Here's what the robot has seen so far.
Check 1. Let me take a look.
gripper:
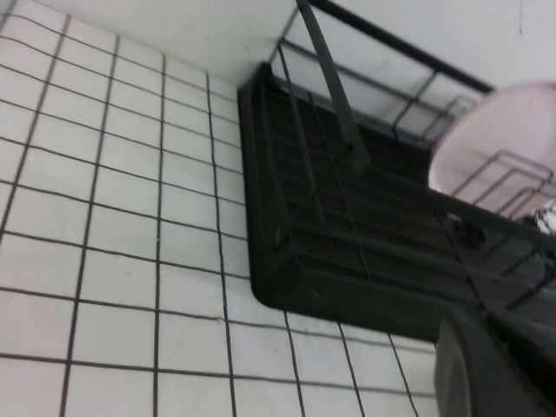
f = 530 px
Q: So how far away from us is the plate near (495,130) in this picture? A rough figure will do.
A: 551 millimeters.
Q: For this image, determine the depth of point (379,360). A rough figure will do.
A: 426 millimeters.
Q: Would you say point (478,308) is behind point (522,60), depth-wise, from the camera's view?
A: No.
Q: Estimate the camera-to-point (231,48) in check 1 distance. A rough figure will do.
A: 573 millimeters.
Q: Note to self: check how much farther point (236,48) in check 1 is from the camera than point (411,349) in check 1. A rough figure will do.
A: 120 millimeters.
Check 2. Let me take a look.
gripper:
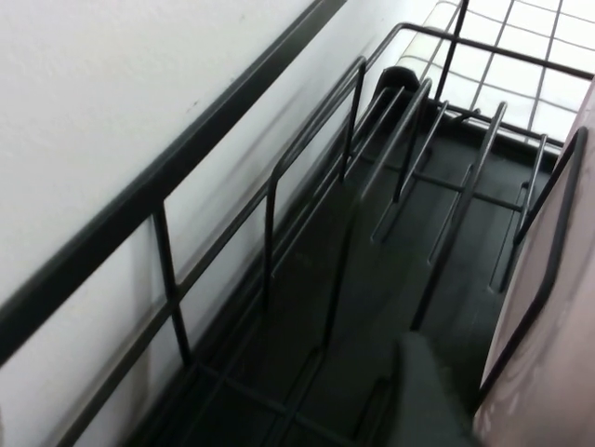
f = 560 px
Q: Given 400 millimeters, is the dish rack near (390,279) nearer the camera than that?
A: Yes.
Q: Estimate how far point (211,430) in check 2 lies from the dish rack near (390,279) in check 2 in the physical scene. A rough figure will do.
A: 109 millimeters.
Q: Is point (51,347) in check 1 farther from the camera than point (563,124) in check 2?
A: No.
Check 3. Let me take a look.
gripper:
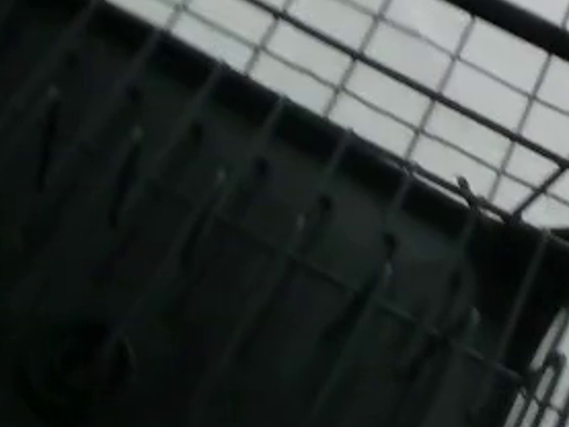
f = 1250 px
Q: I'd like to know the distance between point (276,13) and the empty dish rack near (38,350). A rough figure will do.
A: 190 millimeters.
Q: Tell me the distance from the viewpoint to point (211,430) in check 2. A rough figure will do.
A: 218 millimeters.
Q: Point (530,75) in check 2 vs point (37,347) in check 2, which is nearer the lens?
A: Point (37,347) in check 2.
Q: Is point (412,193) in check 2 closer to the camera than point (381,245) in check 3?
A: Yes.
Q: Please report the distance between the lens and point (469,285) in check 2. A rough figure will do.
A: 273 millimeters.
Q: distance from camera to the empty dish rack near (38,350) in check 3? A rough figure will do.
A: 425 millimeters.
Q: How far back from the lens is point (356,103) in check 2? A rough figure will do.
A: 255 millimeters.
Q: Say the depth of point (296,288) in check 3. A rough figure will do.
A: 467 millimeters.
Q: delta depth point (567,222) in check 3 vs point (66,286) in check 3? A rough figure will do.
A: 85 millimeters.
